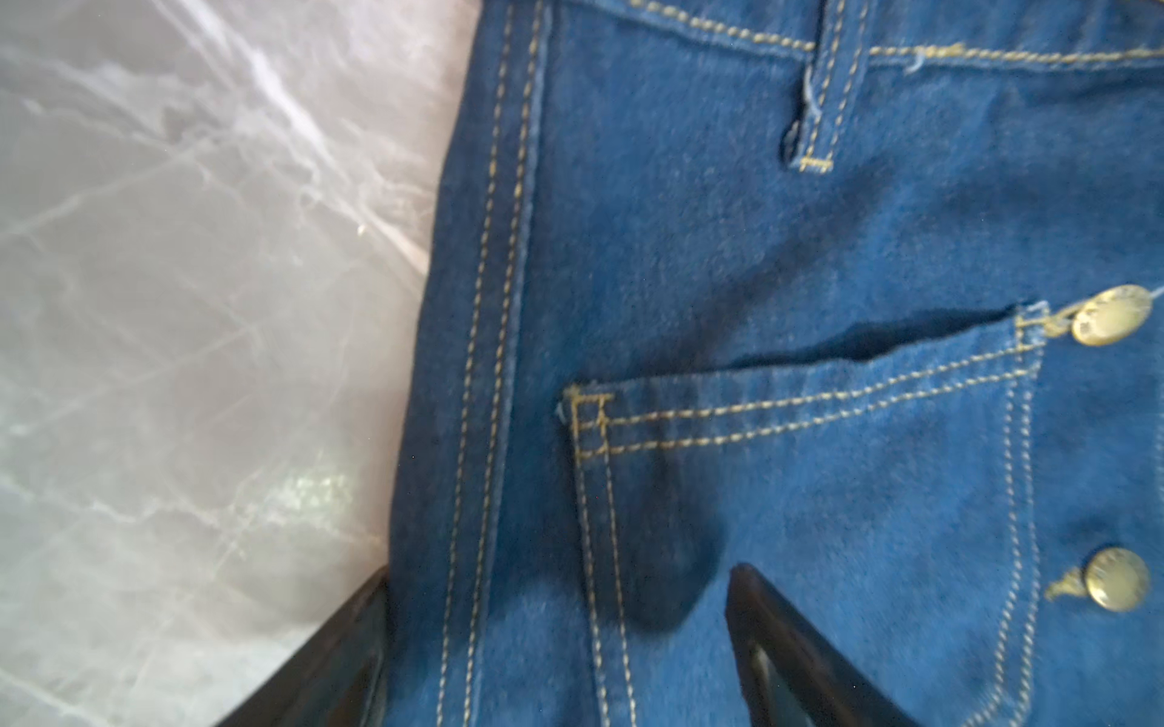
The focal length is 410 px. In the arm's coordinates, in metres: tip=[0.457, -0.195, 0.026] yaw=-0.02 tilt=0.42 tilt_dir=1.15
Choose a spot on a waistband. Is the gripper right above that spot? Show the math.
Waistband: pixel (1000, 34)
Going straight down, the gripper lands at: (559, 574)
Gap right in the image ≈ 0.106 m
Gap up in the image ≈ 0.122 m
Image right, in the arm's axes = (cos(yaw), sin(yaw)) = (cos(-0.02), sin(-0.02)) = (1.000, -0.020)
Image up, in the arm's axes = (-sin(yaw), cos(yaw)) = (0.020, 1.000)
Move = gap right · image right + gap up · image up = 0.106 · (1.000, -0.020) + 0.122 · (0.020, 1.000) = (0.108, 0.120) m
New position = tip + move = (0.457, -0.195) + (0.108, 0.120) = (0.565, -0.075) m
Distance to move = √(0.108² + 0.120²) = 0.161 m
Lined up (within 0.02 m)? 0.161 ≥ 0.02, so no
